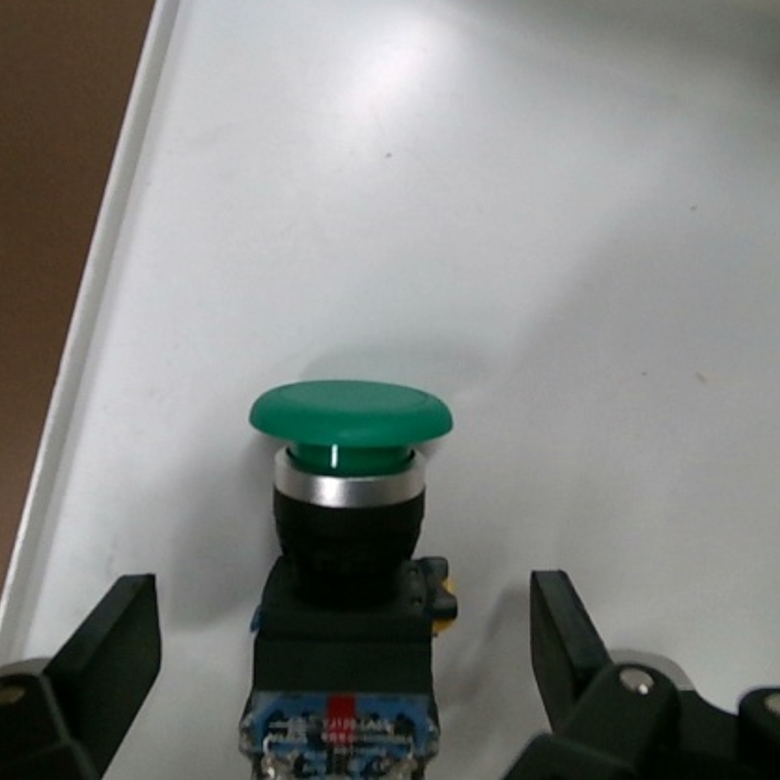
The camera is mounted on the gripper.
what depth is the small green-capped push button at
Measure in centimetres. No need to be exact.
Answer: 13 centimetres
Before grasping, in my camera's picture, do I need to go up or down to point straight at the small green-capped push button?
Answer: up
